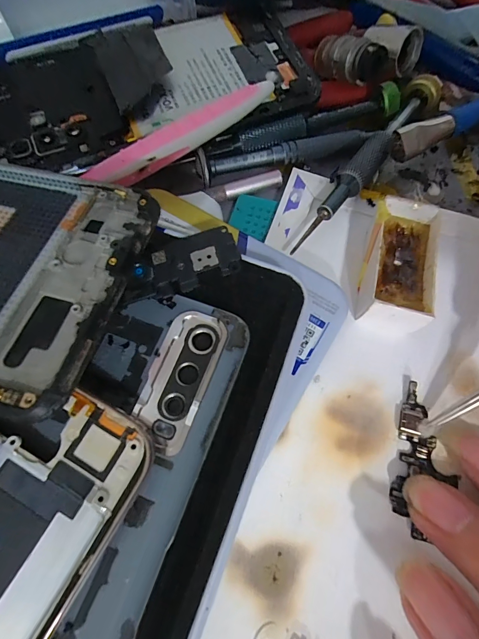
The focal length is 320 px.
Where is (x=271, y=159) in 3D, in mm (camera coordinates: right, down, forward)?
(15, -75, 151)

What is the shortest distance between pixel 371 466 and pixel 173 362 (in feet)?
0.238

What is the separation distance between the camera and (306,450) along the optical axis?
10.6 cm

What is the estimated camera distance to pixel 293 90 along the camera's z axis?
0.152m

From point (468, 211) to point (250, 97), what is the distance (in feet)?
0.368

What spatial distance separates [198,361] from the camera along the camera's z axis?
0.099 meters

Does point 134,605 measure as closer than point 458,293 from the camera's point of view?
Yes

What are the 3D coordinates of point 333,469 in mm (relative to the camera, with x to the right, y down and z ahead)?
(31, 49, 104)

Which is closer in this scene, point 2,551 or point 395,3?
point 2,551

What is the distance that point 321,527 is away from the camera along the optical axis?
0.098m

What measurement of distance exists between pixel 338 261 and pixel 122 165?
95 millimetres

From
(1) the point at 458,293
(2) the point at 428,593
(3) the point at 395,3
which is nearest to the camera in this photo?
(2) the point at 428,593

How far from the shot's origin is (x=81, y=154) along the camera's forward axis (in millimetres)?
137

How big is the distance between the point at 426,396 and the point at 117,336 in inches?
4.21

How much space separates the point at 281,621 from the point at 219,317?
3.43 inches

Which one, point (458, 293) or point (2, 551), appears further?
point (458, 293)

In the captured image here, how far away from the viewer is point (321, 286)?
116 mm

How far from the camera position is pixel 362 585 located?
0.092 metres

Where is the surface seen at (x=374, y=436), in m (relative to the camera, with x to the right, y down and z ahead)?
(0.045, 0.039, 0.107)

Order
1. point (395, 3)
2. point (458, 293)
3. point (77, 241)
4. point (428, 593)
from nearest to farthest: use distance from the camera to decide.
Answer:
point (428, 593) < point (77, 241) < point (458, 293) < point (395, 3)

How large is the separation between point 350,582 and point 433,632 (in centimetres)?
2.5

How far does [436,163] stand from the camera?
0.158m

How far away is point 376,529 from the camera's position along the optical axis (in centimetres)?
9.8
